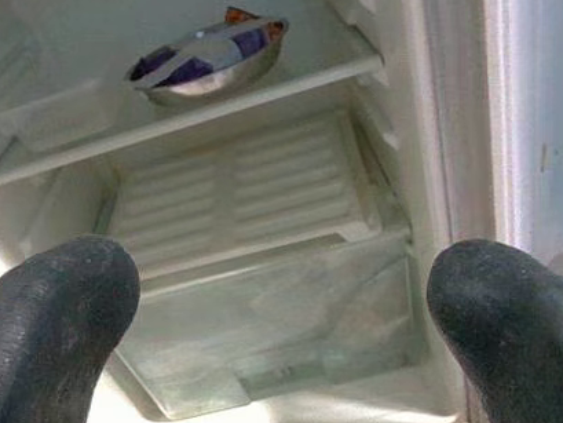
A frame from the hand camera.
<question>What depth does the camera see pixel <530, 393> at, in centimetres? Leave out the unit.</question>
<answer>7.7</answer>
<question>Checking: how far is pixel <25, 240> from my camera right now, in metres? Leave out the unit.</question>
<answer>0.555</answer>
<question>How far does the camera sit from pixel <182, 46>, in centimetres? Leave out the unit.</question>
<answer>56.0</answer>
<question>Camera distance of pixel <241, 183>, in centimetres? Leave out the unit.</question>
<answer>67.4</answer>
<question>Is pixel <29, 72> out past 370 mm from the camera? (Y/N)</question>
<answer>Y.</answer>
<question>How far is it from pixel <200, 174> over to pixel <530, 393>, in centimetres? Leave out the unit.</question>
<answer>66.3</answer>
